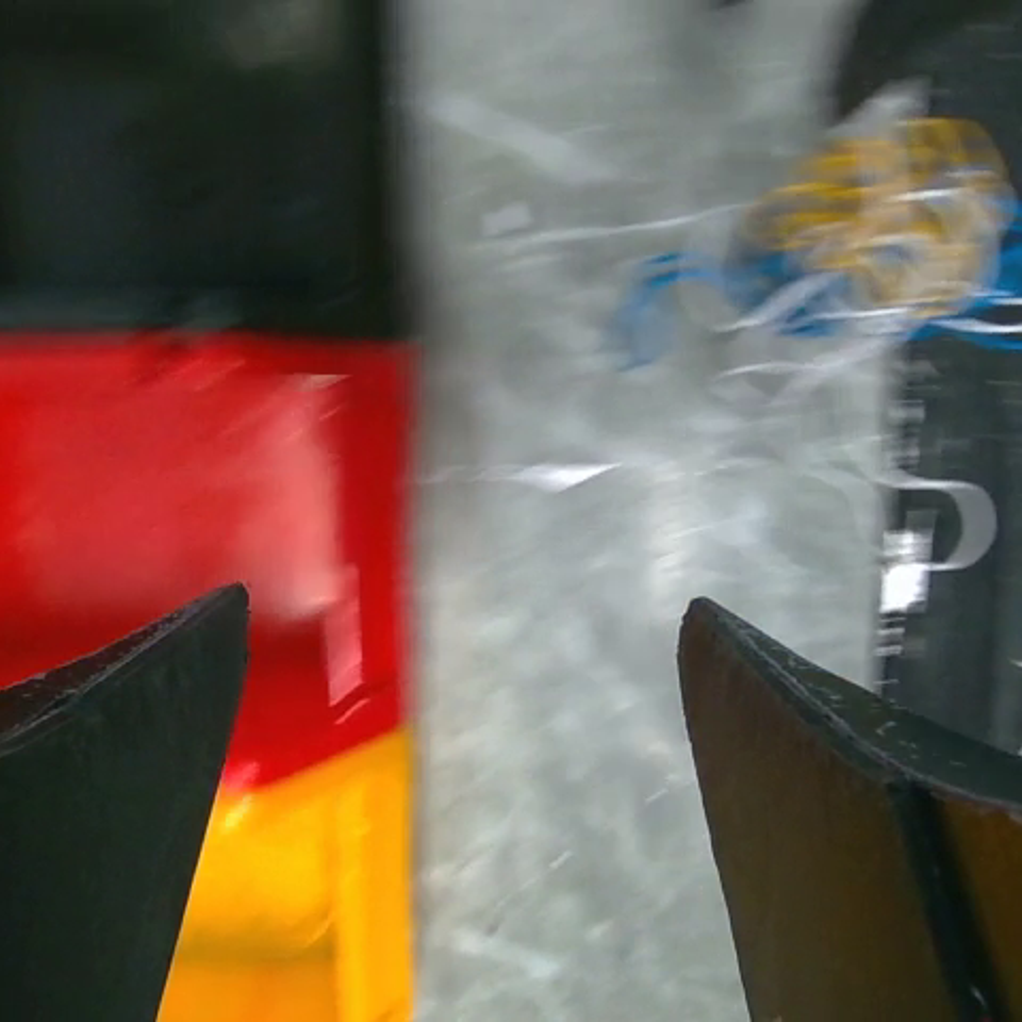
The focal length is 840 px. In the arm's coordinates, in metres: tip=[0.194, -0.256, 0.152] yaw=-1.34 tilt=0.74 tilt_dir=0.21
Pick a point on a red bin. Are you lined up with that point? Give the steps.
Red bin: pixel (94, 469)
Where the gripper would land if lowered vertically: (473, 507)
Error right in the picture ≈ -0.129 m
Error up in the picture ≈ 0.013 m
Picture right, in the arm's axes = (cos(yaw), sin(yaw)) = (cos(-1.34), sin(-1.34)) = (0.229, -0.973)
Picture up, in the arm's axes = (-sin(yaw), cos(yaw)) = (0.973, 0.229)
Move = error right × picture right + error up × picture up = -0.129 × (0.229, -0.973) + 0.013 × (0.973, 0.229) = (-0.017, 0.128) m
New position = tip + move = (0.194, -0.256) + (-0.017, 0.128) = (0.177, -0.128) m
Distance to move = √((-0.017)² + 0.128²) = 0.129 m
Lined up (within 0.02 m)? 0.129 ≥ 0.02, so no
